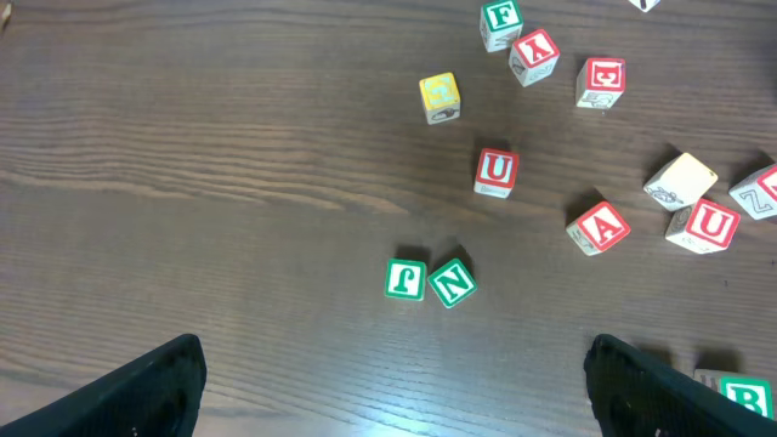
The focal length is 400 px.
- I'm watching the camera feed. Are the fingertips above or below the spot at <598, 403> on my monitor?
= above
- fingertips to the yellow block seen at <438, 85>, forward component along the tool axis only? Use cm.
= 28.9
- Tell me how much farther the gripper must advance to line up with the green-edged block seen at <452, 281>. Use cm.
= 18.6
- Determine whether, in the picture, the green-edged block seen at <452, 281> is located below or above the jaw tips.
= above
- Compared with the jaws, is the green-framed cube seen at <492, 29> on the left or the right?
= right
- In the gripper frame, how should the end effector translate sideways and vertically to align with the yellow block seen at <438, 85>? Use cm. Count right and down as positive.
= (4.2, -2.6)
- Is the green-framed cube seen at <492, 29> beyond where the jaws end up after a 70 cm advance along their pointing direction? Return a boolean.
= false
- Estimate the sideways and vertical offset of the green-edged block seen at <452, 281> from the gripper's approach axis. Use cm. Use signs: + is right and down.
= (4.8, 10.7)
